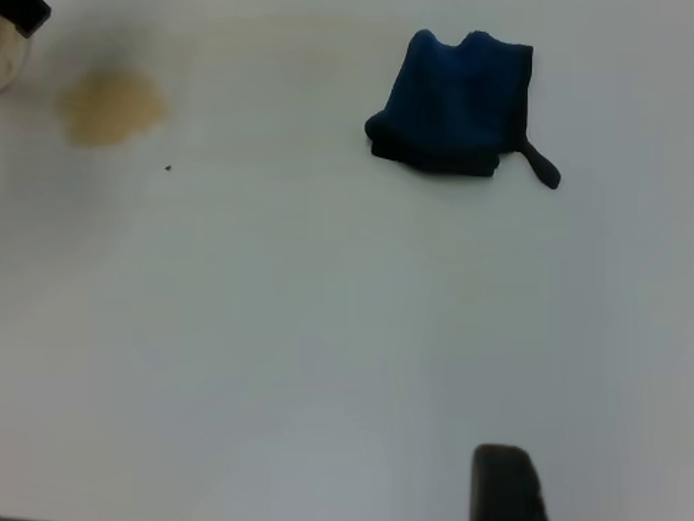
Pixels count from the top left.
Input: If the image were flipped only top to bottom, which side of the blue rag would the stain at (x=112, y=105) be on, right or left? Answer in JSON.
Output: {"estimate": "left"}
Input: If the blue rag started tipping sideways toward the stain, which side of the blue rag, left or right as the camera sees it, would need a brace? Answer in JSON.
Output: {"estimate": "left"}
